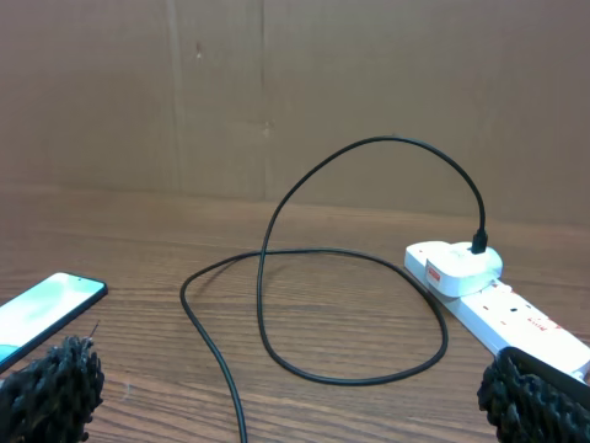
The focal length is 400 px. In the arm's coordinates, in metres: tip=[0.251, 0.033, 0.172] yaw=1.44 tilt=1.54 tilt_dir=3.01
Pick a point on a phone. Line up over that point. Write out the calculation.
Phone: at (4, 332)
Going straight down, the gripper lands: below the picture
Error right in the picture ~ -0.269 m
Error up in the picture ~ 0.206 m
Picture right, in the arm's axes = (cos(yaw), sin(yaw)) = (cos(1.44), sin(1.44)) = (0.130, 0.991)
Picture up, in the arm's axes = (-sin(yaw), cos(yaw)) = (-0.991, 0.130)
Move = error right * picture right + error up * picture up = -0.269 * (0.130, 0.991) + 0.206 * (-0.991, 0.130) = (-0.239, -0.240) m
Goal = tip + move = (0.251, 0.033) + (-0.239, -0.240) = (0.012, -0.207) m
Distance to move = sqrt((-0.239)**2 + (-0.240)**2) = 0.339 m
Lined up to begin with (within 0.02 m)? 0.339 >= 0.02, so no
